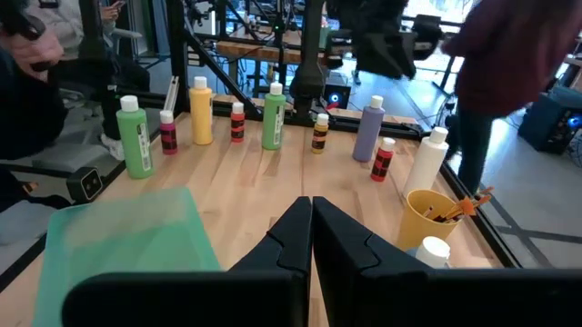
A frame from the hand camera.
Question: Trimming the image upward from its lower edge, which of the yellow cup or the white bottle at [433, 148] is the last to be trimmed off? Return JSON.
Answer: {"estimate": "the white bottle"}

Question: To crop the yellow cup out of this picture while leaving the yellow bottle at [201, 92] in, which edge, left or right, should the crop come from? Return JSON.
Answer: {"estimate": "right"}

Question: If the green bottle at [132, 119] were pushed straight toward the yellow cup, which way would it move from the camera's view, left or right? Return JSON.
Answer: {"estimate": "right"}

Question: Sorting objects by depth in ascending order, with depth measured from the camera, which comes first, the yellow cup or the yellow bottle at [201, 92]? Return JSON.
Answer: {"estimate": "the yellow cup"}

Question: Suppose a radar at the camera lens pinged once. Would the echo off the yellow cup arrive before the echo off the yellow bottle at [201, 92]? Return JSON.
Answer: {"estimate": "yes"}

Question: If fog creeps into the image from the top edge, which of the yellow bottle at [201, 92] or the yellow cup is swallowed first? Return JSON.
Answer: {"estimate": "the yellow bottle"}

